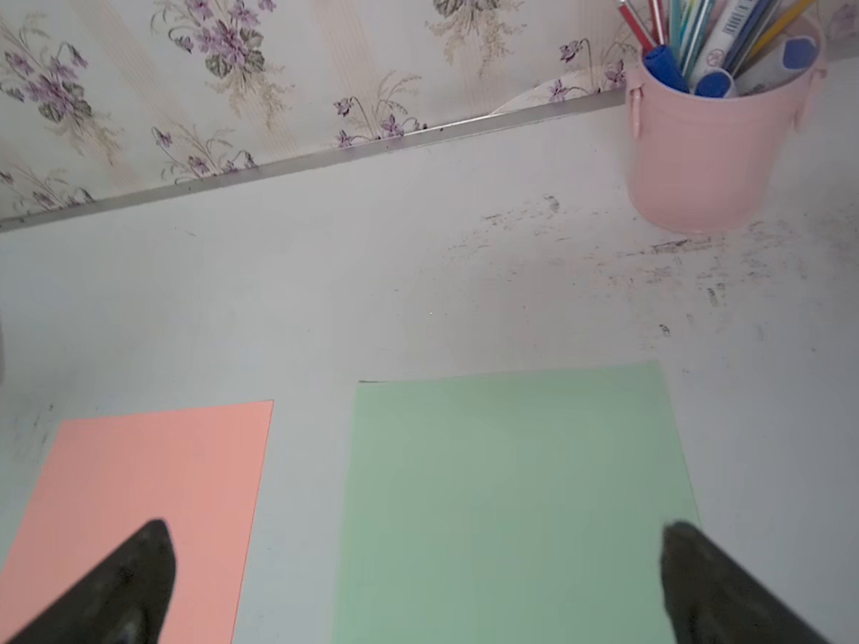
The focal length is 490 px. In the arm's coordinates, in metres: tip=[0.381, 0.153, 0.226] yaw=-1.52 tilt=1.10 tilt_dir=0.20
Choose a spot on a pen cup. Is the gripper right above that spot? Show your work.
Pen cup: at (702, 160)
Spot straight below the gripper: (519, 609)
Gap right in the picture ~ 0.148 m
Gap up in the picture ~ 0.221 m
Picture right, in the arm's axes = (cos(yaw), sin(yaw)) = (cos(-1.52), sin(-1.52)) = (0.051, -0.999)
Picture up, in the arm's axes = (-sin(yaw), cos(yaw)) = (0.999, 0.051)
Move = gap right * picture right + gap up * picture up = 0.148 * (0.051, -0.999) + 0.221 * (0.999, 0.051) = (0.228, -0.137) m
Target = tip + move = (0.381, 0.153) + (0.228, -0.137) = (0.609, 0.016) m
Length of the move = sqrt(0.228**2 + (-0.137)**2) = 0.266 m
Lined up (within 0.02 m)? 0.266 >= 0.02, so no
